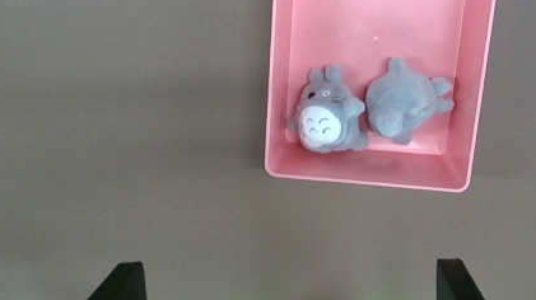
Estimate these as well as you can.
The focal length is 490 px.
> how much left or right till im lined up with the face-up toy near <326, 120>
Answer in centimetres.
1.8 centimetres to the right
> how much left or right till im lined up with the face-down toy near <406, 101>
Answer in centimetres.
11.4 centimetres to the right
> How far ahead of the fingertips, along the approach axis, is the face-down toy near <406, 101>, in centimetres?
about 43.1 centimetres
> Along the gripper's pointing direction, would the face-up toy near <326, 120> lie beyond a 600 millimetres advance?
no
